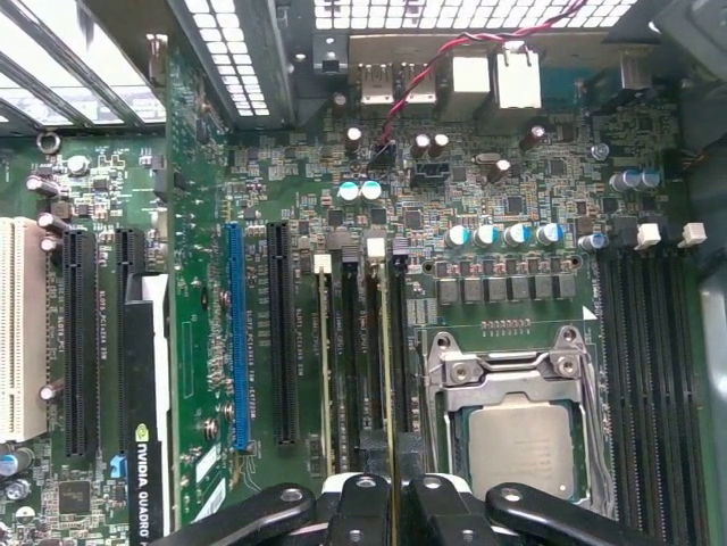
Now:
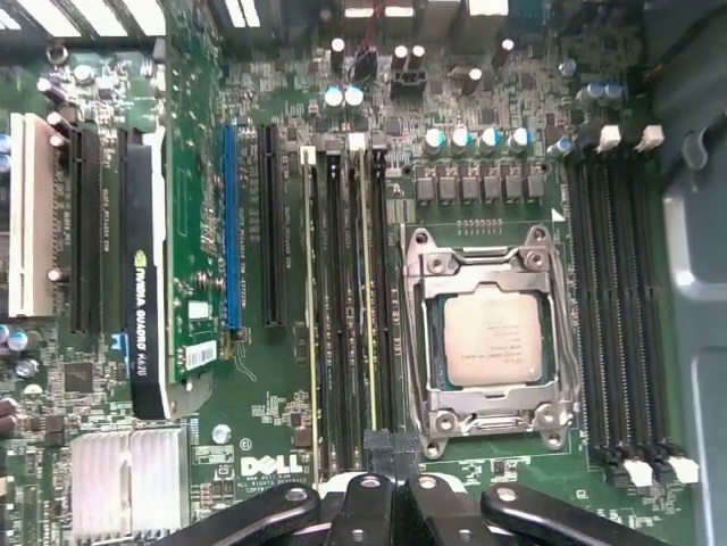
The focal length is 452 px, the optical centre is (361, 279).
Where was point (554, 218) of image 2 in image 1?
[586, 317]
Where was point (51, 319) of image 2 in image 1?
[45, 435]
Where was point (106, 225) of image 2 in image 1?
[103, 331]
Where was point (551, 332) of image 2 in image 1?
[583, 445]
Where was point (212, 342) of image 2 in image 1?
[221, 483]
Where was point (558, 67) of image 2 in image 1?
[589, 150]
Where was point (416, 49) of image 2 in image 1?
[438, 138]
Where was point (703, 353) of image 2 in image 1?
out of view
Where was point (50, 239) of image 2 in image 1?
[43, 350]
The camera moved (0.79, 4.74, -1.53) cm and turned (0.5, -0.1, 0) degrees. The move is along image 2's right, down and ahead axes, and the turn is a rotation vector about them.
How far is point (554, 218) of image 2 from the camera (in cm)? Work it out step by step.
In image 1: (586, 317)
Lens distortion: small
Corrected for the turn = (586, 317) rotated by (-0.5, 0.1, 0) degrees = (587, 321)
Shift in y = 321 - 218 = 103 px
Pixels from centre = 321 - 279 = 42 px
Depth = (focal length · move down - pixels from centre · move ahead) / shift = (452 · 4.74 - 42 · (-1.53)) / 103 = (2142.48 - (-64.26)) / 103 = 2206.74 / 103 = 21.4 cm
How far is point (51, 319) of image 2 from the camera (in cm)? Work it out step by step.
In image 1: (45, 435)
Lens distortion: small
Corrected for the turn = (45, 435) rotated by (-0.5, 0.1, 0) degrees = (45, 439)
Shift in y = 439 - 319 = 120 px
Pixels from centre = 439 - 279 = 160 px
Depth = (focal length · move down - pixels from centre · move ahead) / shift = (452 · 4.74 - 160 · (-1.53)) / 120 = (2142.48 - (-244.8)) / 120 = 2387.28 / 120 = 19.9 cm
